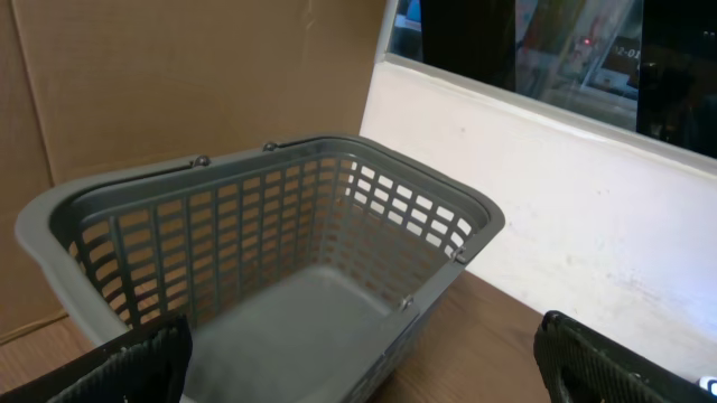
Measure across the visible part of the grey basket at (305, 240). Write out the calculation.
Real span ≈ 32.6 cm
Edge pixels: (43, 269), (463, 269)
Span in the image = 463 - 43 = 420 px
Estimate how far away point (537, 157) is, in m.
0.667
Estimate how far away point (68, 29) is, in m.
0.373
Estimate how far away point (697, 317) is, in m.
0.581
